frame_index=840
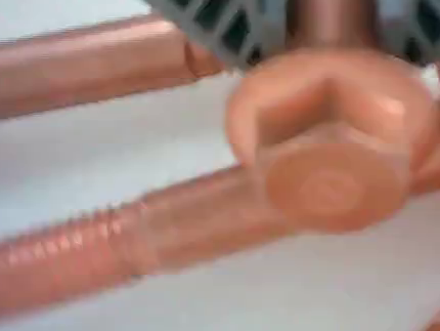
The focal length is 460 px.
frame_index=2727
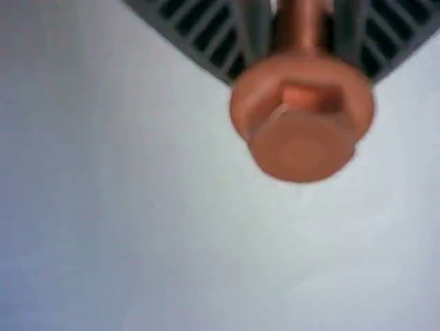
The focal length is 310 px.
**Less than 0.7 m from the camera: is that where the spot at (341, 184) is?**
Yes.

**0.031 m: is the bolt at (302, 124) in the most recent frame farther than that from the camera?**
Yes.

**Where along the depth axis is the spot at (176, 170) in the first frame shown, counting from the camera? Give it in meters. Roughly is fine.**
0.15 m.

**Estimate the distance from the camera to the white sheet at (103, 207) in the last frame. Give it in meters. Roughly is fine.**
0.29 m.

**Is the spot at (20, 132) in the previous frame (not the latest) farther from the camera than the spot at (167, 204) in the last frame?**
No.

